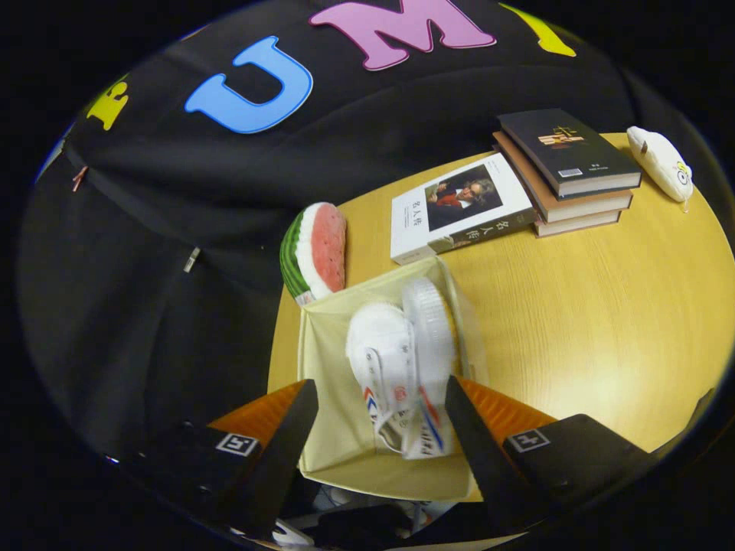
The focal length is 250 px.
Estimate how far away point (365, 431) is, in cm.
33.3
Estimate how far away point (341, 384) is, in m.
0.330
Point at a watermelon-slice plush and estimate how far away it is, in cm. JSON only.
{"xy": [314, 242], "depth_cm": 50.5}
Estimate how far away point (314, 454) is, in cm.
23.8
